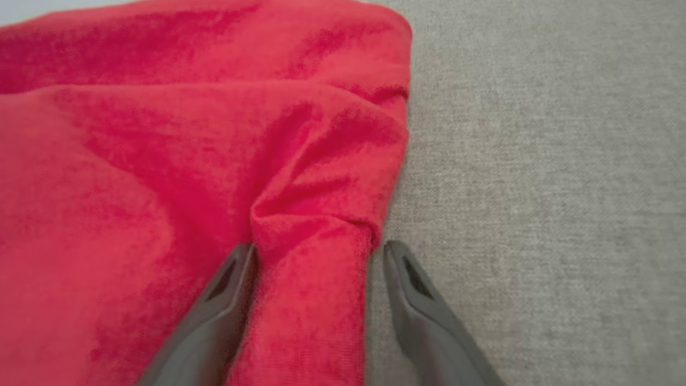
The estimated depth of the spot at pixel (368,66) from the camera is 0.12 meters.
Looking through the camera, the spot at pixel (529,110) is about 0.13 meters away.
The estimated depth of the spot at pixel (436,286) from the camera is 0.10 meters.
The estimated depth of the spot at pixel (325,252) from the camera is 0.09 meters.
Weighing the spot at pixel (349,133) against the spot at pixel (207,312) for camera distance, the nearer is the spot at pixel (207,312).
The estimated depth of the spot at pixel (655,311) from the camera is 0.08 meters.
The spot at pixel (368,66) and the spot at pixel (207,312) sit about 0.09 meters from each other.
